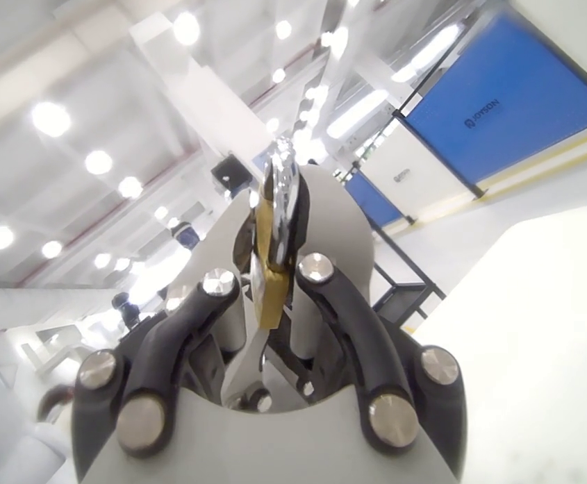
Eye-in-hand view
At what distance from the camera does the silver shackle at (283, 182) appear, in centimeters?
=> 10.1 centimeters.
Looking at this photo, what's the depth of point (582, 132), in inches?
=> 80.3 inches.
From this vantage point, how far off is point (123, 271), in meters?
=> 5.911 meters.
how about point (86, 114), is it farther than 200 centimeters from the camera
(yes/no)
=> Yes.
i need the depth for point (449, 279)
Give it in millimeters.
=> 2341 millimeters.
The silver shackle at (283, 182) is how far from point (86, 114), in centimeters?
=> 395.1 centimeters.
